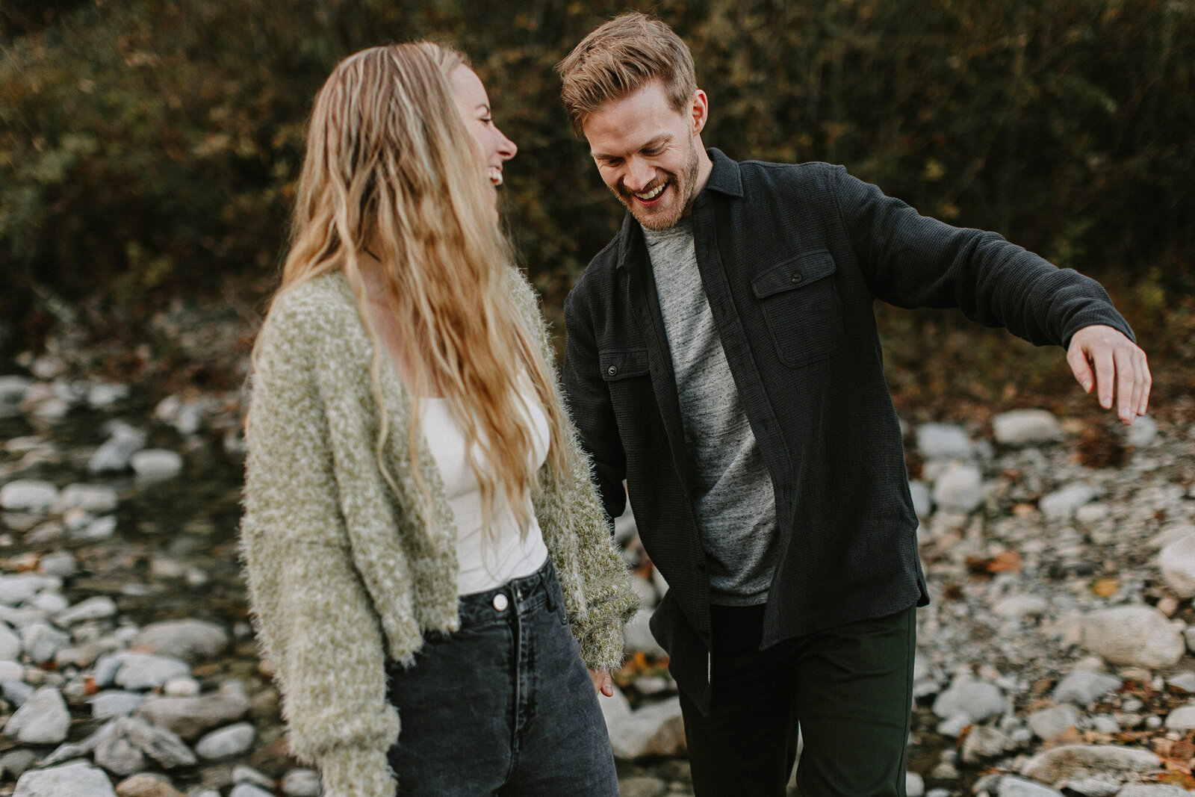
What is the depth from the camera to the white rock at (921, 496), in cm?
540.2
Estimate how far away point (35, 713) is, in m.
3.51
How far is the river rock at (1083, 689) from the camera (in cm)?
364.8
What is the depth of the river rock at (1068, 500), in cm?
503.5
